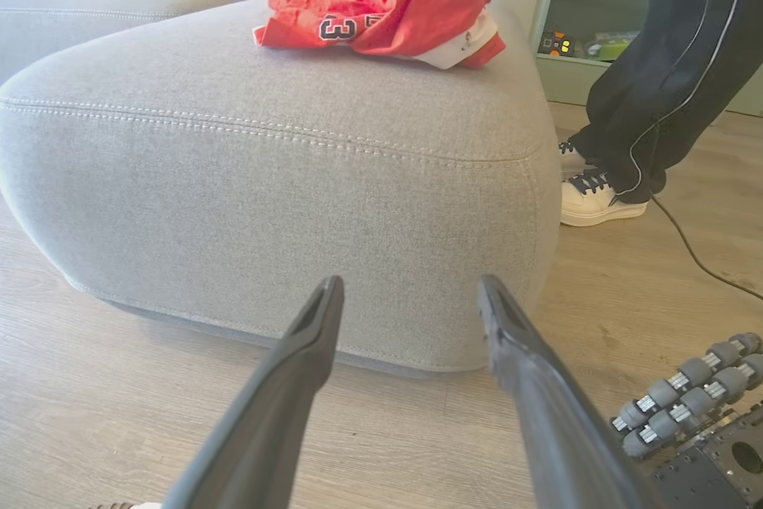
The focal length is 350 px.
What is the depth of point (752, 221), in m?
0.859
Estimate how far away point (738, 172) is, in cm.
106.5
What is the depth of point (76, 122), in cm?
27.4
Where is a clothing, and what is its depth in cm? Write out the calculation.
Location: (672, 82)
Edges: (633, 41), (722, 110)
Size in pixels = sqrt((722 - 633)^2 + (110 - 41)^2) = 113 px
Real size: about 20.4 cm
Distance = focal length * real size / size in pixels = 350 * 20.4 / 113 = 63.2 cm
